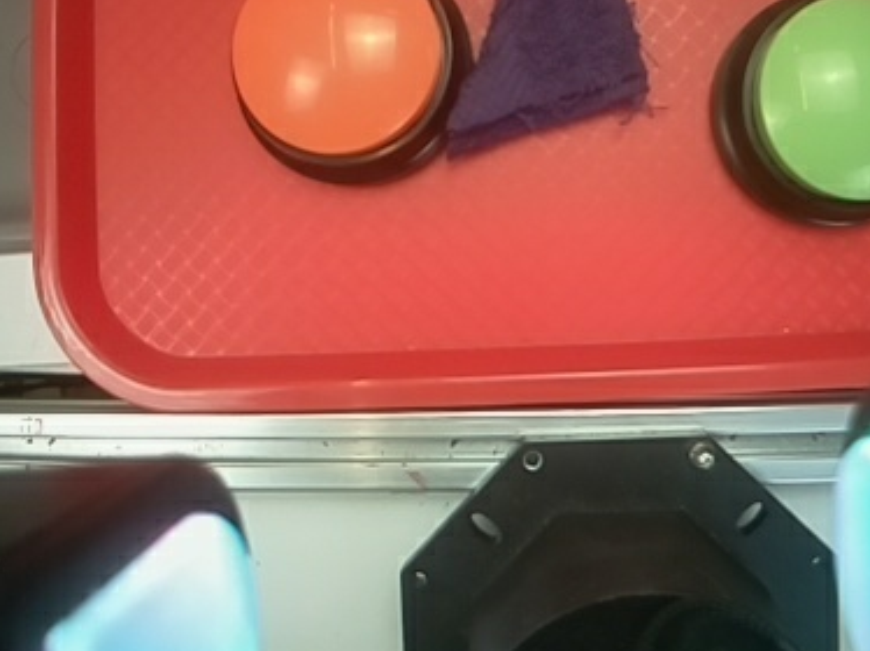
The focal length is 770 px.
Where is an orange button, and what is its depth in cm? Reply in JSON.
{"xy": [340, 59], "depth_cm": 26.1}
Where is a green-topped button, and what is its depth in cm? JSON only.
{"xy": [845, 103], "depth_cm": 26.1}
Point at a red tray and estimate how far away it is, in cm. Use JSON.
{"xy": [540, 338], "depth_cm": 29.1}
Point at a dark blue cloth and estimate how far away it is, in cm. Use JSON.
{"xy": [554, 1], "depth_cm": 28.2}
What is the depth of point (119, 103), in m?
0.29
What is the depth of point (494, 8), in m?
0.29
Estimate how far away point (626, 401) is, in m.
0.28
